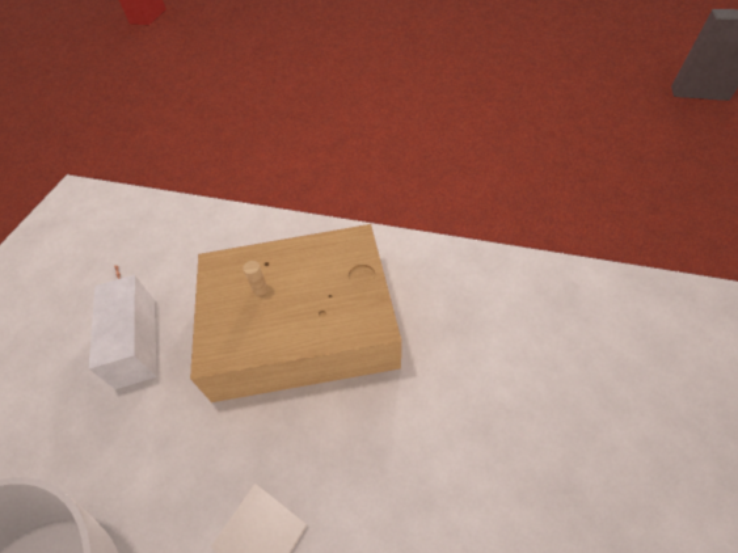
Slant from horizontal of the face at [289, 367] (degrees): 89°
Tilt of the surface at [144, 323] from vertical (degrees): 0°
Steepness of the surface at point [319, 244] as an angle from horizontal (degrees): 0°
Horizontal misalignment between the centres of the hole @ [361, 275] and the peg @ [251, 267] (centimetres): 10.9 centimetres
